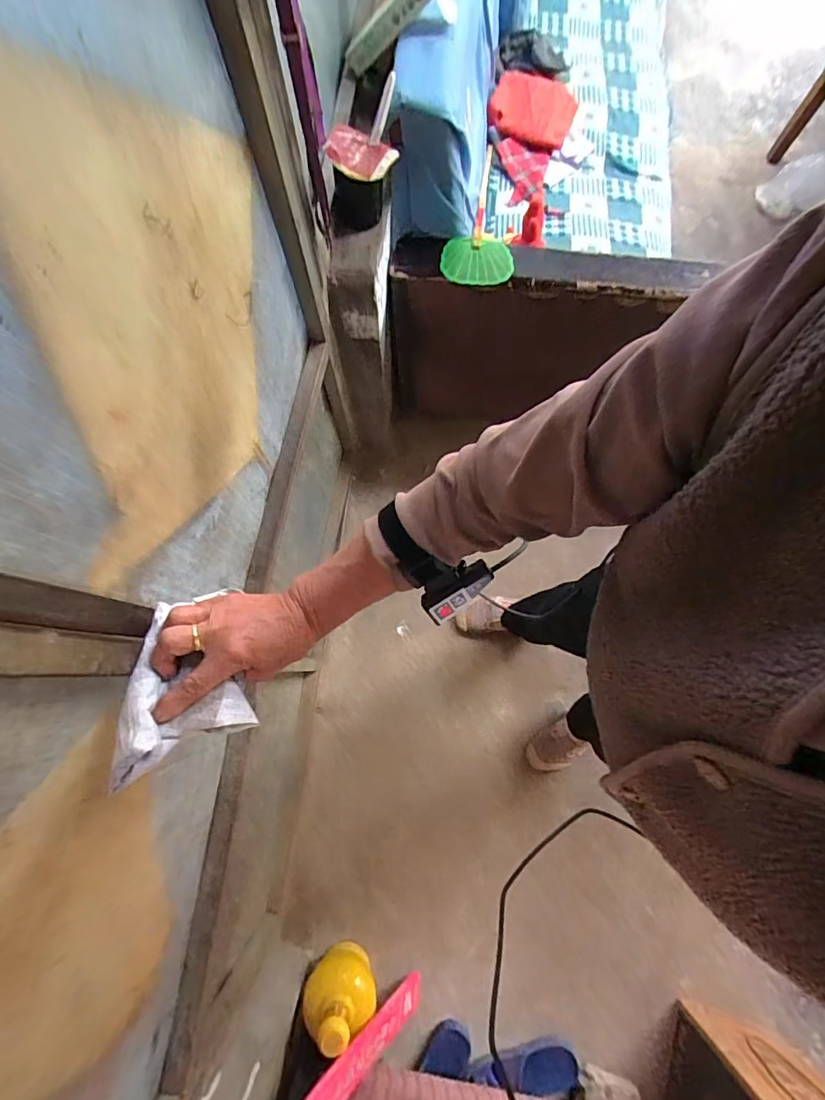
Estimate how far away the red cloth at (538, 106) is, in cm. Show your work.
Opposite edges: (492, 94), (571, 124)
Physical span ≈ 20.4 cm
Apparent span = √((571 − 492)² + (124 − 94)²) = 85 px
Focal length ≈ 490 px
Distance from the camera = focal length × physical span / apparent span = 490 × 20.4 / 85 = 117.6 cm
